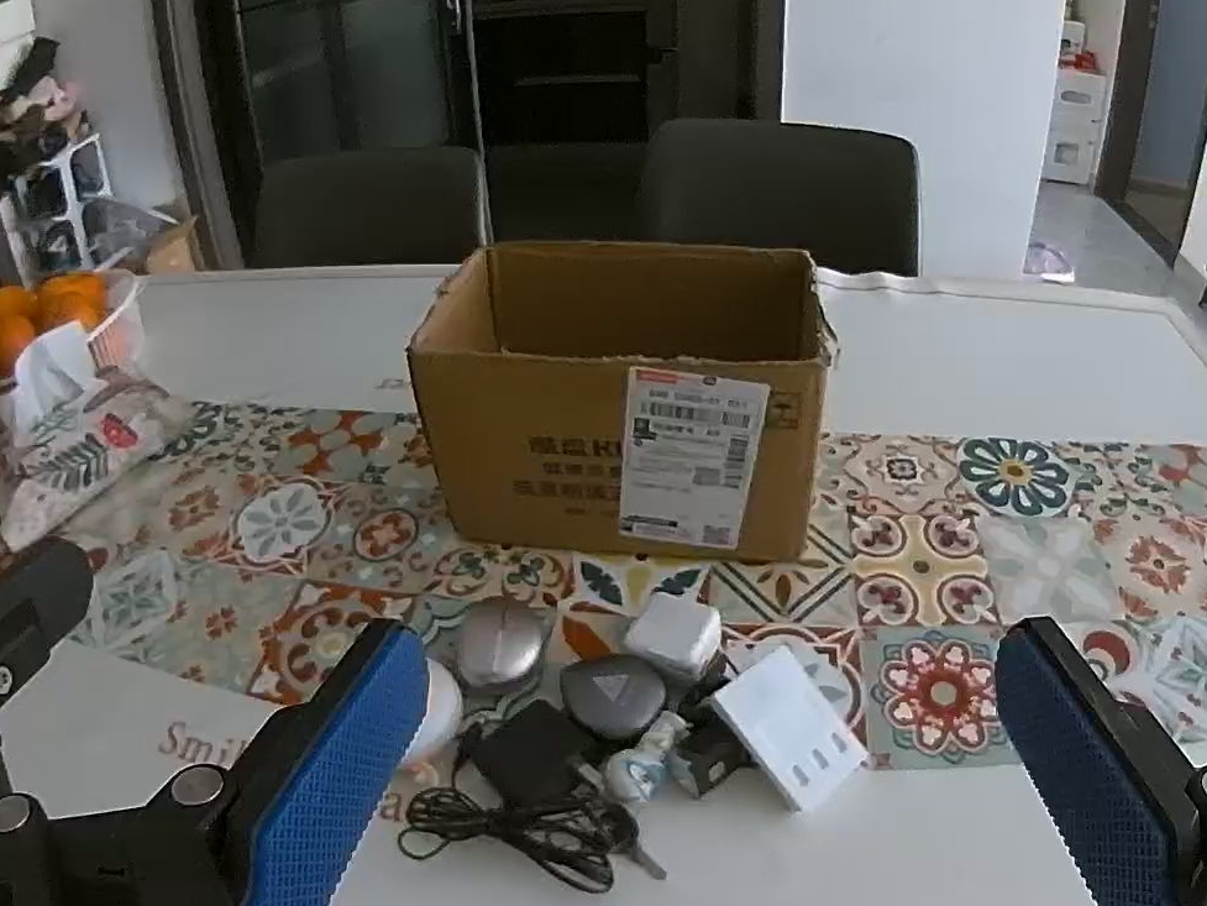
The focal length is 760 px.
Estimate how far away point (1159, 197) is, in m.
3.358
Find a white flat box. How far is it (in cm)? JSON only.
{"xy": [790, 733], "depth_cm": 35.8}
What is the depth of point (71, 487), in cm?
48.3
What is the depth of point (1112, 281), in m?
2.651
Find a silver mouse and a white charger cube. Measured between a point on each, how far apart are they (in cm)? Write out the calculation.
Silver mouse: pixel (499, 644), depth ≈ 40.3 cm
White charger cube: pixel (672, 632), depth ≈ 41.4 cm
Offset in the image plane ≈ 9.7 cm
Depth offset = 41.4 - 40.3 = 1.1 cm
Total distance = sqrt(offset in the image plane^2 + depth offset^2) = sqrt(9.7^2 + 1.1^2) = 9.8 cm
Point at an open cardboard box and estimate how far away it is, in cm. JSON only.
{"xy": [626, 393], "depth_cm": 41.6}
